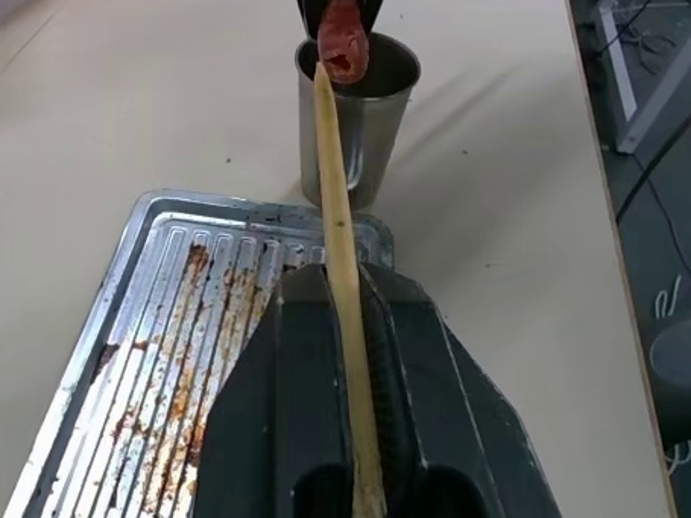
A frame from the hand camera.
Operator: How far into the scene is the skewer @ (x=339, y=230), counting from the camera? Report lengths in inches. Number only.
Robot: 3.9
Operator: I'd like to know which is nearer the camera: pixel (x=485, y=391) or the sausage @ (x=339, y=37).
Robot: pixel (x=485, y=391)
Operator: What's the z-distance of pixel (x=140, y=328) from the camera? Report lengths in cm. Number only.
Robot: 26.6
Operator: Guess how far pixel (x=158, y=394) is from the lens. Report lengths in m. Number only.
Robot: 0.245
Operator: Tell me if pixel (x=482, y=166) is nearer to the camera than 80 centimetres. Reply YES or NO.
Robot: YES
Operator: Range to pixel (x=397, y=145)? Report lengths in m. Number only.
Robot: 0.376
